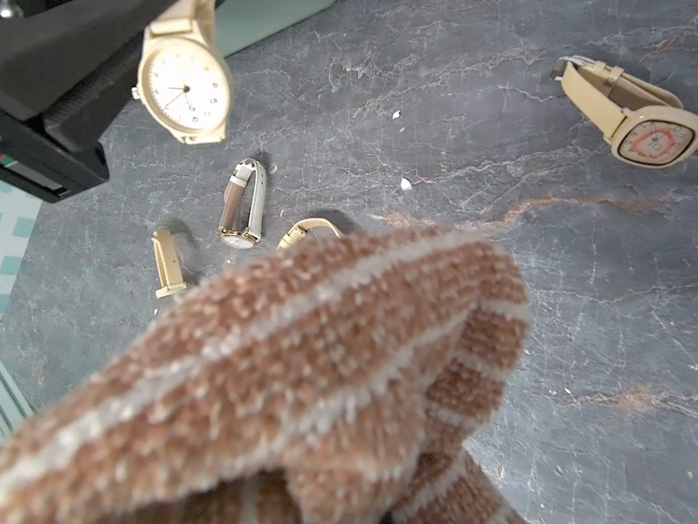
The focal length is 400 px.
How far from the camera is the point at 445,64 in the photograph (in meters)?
0.296

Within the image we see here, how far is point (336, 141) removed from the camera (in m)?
0.330

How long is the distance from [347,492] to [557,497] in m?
0.232

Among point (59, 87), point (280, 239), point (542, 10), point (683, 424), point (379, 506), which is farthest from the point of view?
point (280, 239)

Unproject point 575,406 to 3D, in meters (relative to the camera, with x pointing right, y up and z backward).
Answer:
(0.128, -0.075, -0.243)

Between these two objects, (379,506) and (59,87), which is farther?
(59,87)

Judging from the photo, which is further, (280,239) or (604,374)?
(280,239)

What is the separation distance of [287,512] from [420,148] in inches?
10.50

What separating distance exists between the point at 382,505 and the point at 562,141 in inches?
10.00

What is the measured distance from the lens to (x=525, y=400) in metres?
0.253

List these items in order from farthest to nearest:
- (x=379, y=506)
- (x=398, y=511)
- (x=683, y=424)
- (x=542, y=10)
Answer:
(x=542, y=10)
(x=683, y=424)
(x=398, y=511)
(x=379, y=506)

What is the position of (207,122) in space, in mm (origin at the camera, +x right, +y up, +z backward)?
(-51, 47, -135)

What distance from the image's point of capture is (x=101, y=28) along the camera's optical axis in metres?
0.111

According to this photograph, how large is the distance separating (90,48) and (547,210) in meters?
0.251

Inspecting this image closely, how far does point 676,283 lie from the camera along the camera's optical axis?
0.750ft

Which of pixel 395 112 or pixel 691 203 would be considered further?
pixel 395 112

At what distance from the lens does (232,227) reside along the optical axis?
35.2 cm

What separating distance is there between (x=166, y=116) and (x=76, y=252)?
45.2 cm

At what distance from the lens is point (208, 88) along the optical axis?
0.424 feet

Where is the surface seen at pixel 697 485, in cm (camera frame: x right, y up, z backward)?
(17.2, -10.2, -21.8)

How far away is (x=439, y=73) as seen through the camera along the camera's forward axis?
296 mm

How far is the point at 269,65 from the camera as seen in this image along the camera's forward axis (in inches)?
14.63

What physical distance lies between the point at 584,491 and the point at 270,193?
0.291 m
